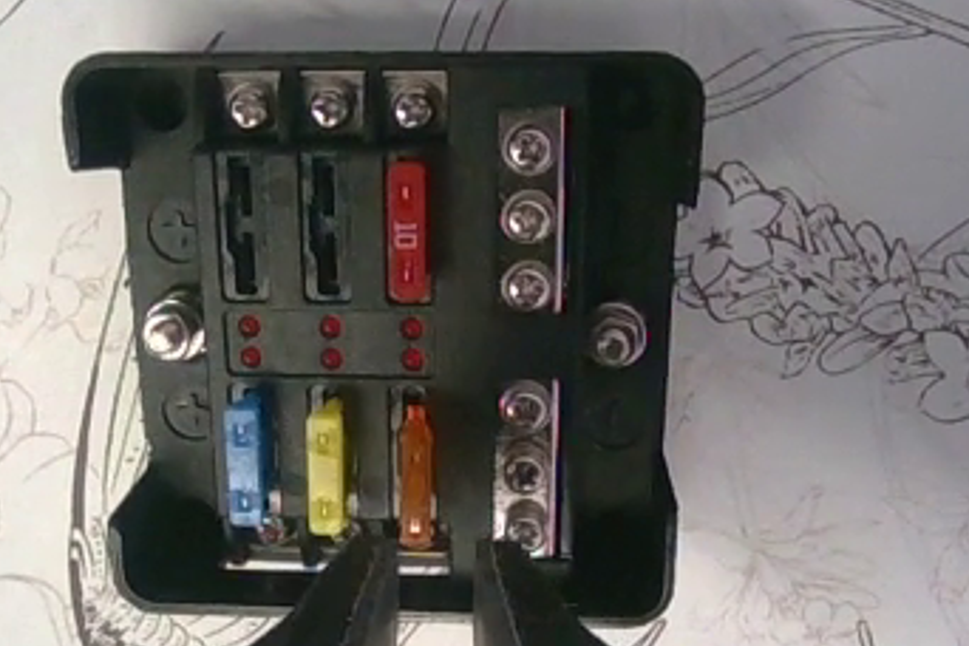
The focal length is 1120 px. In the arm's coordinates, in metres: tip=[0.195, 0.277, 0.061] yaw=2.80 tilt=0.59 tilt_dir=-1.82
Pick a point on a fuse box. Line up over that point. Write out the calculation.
Fuse box: pixel (386, 341)
Going straight down, the gripper lands at: (426, 496)
Error right in the picture ≈ -0.006 m
Error up in the picture ≈ 0.025 m
Picture right, in the arm's axes = (cos(yaw), sin(yaw)) = (cos(2.80), sin(2.80)) = (-0.942, 0.335)
Picture up, in the arm's axes = (-sin(yaw), cos(yaw)) = (-0.335, -0.942)
Move = error right · picture right + error up · picture up = -0.006 · (-0.942, 0.335) + 0.025 · (-0.335, -0.942) = (-0.003, -0.026) m
Target = tip + move = (0.195, 0.277) + (-0.003, -0.026) = (0.192, 0.251) m
Distance to move = √((-0.003)² + (-0.026)²) = 0.026 m
Lined up before the move (within 0.02 m)? 0.026 ≥ 0.02, so no
